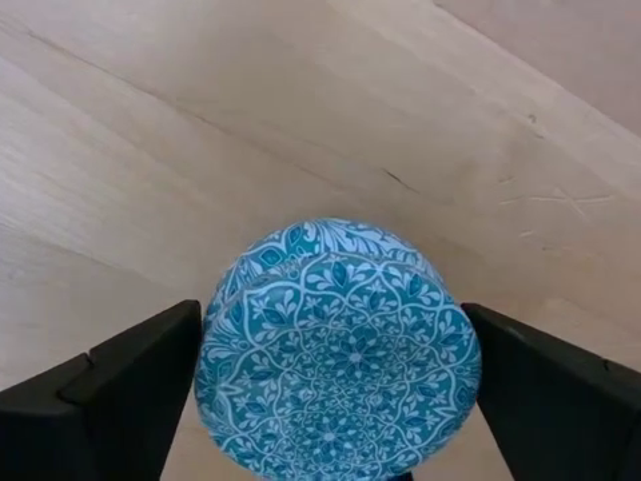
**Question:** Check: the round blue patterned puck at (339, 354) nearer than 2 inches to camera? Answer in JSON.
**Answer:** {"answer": false}

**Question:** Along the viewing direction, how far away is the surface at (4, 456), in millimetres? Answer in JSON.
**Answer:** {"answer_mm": 41}

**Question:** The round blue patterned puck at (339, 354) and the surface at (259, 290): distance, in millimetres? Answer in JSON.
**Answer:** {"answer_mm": 21}

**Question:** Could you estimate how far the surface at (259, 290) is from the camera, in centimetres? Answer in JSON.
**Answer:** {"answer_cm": 8.1}

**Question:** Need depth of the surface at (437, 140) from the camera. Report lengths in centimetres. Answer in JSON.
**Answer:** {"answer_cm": 11.4}

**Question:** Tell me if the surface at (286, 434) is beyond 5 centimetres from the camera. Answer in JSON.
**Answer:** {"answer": true}

